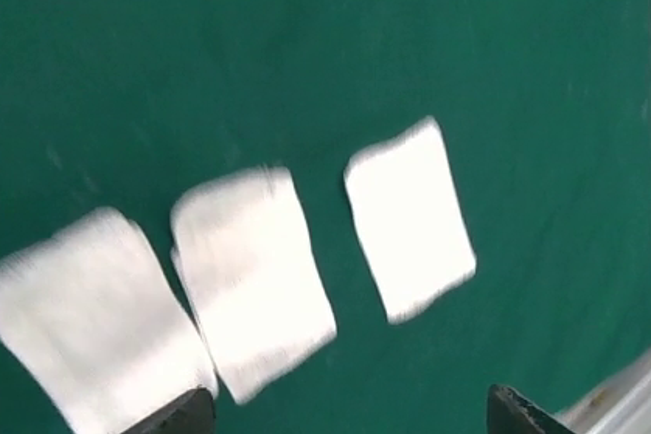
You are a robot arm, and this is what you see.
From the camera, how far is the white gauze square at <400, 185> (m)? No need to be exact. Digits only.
0.24

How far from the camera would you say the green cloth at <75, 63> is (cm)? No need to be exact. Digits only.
17

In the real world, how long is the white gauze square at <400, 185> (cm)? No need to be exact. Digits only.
7

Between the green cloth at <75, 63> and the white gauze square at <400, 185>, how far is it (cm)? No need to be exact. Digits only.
12

